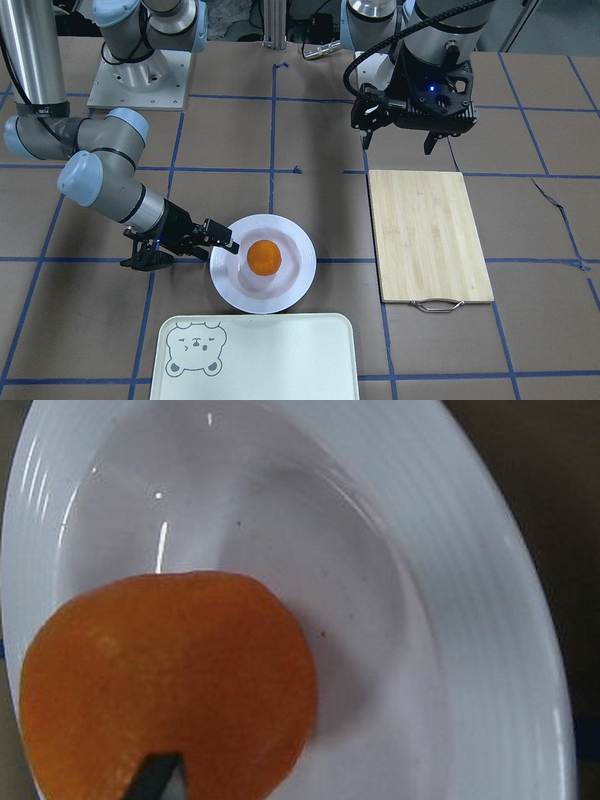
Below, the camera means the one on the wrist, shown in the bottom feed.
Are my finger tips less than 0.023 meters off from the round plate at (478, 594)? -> nope
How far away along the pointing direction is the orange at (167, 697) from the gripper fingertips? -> approx. 0.010 meters
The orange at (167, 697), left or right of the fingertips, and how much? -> left 0.054 meters
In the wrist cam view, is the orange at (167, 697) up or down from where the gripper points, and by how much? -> up 0.011 meters
